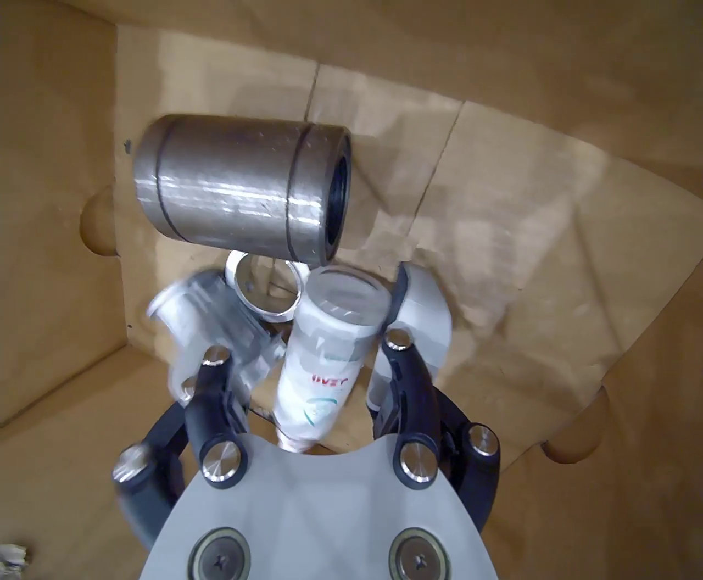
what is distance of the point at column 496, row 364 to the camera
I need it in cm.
That's 13.2 cm.

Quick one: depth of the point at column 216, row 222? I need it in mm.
I'd estimate 96 mm.

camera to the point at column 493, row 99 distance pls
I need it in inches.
Maybe 3.6 in.

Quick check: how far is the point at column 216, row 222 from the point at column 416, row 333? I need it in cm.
Approximately 8.7 cm.

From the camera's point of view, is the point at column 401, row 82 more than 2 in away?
yes

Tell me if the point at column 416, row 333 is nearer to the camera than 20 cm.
yes

